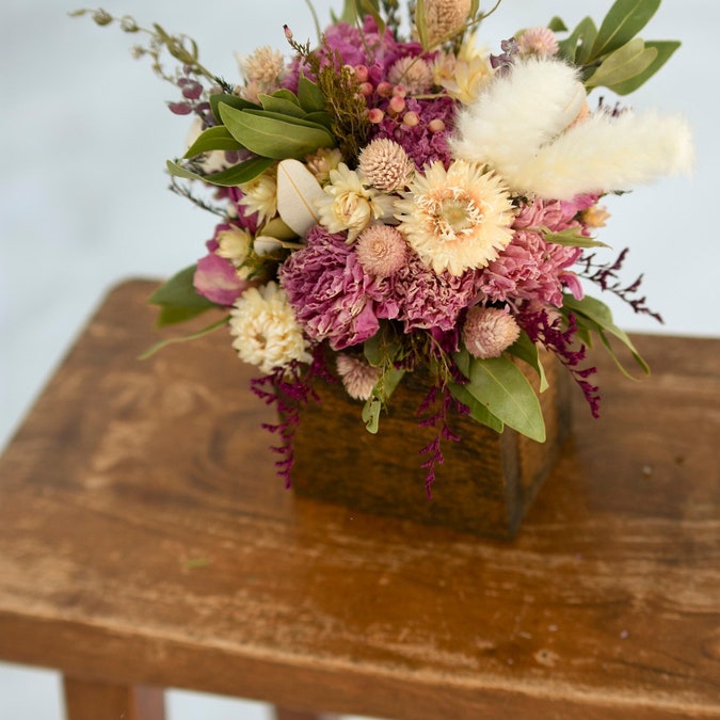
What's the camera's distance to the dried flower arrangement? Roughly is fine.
931 mm.

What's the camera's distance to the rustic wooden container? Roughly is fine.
1039 mm.

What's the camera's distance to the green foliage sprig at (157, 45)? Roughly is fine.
970 mm.

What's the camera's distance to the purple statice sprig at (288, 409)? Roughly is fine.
1024 mm.

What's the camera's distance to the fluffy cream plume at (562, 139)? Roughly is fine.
923 mm.

